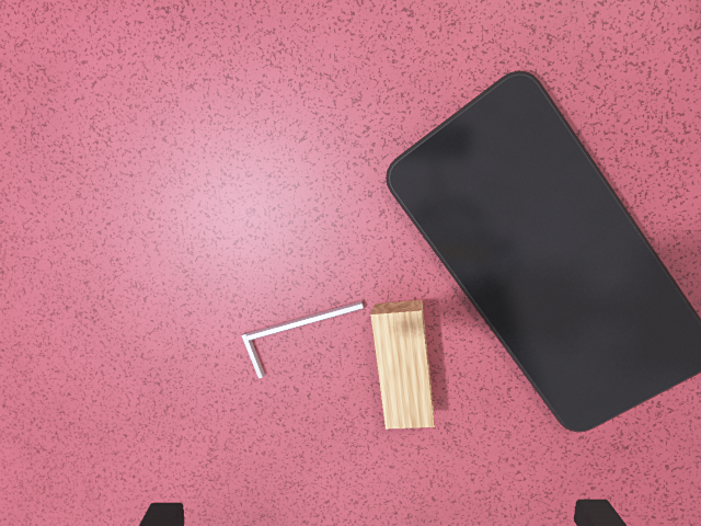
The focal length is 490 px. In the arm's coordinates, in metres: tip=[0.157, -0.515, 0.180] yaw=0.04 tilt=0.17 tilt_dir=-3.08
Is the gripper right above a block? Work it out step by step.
Block: at (403, 364)
Spot straight below the gripper: (402, 343)
Offset right in the picture ≈ 0.001 m
Offset up in the picture ≈ -0.010 m
Picture right, in the arm's axes = (cos(yaw), sin(yaw)) = (cos(0.04), sin(0.04)) = (0.999, 0.040)
Picture up, in the arm's axes = (-sin(yaw), cos(yaw)) = (-0.040, 0.999)
Move = offset right * picture right + offset up * picture up = 0.001 * (0.999, 0.040) + (-0.010) * (-0.040, 0.999) = (0.001, -0.010) m
New position = tip + move = (0.157, -0.515) + (0.001, -0.010) = (0.158, -0.525) m
Distance to move = sqrt(0.001^2 + (-0.010)^2) = 0.010 m
Lined up (within 0.02 m)? 0.010 < 0.02, so yes
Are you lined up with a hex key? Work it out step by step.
Hex key: at (292, 324)
Spot straight below the gripper: (402, 343)
Offset right in the picture ≈ -0.056 m
Offset up in the picture ≈ 0.001 m
Picture right, in the arm's axes = (cos(yaw), sin(yaw)) = (cos(0.04), sin(0.04)) = (0.999, 0.040)
Picture up, in the arm's axes = (-sin(yaw), cos(yaw)) = (-0.040, 0.999)
Move = offset right * picture right + offset up * picture up = -0.056 * (0.999, 0.040) + 0.001 * (-0.040, 0.999) = (-0.056, -0.001) m
New position = tip + move = (0.157, -0.515) + (-0.056, -0.001) = (0.101, -0.516) m
Distance to move = sqrt((-0.056)^2 + (-0.001)^2) = 0.056 m
Lined up (within 0.02 m)? 0.056 >= 0.02, so no
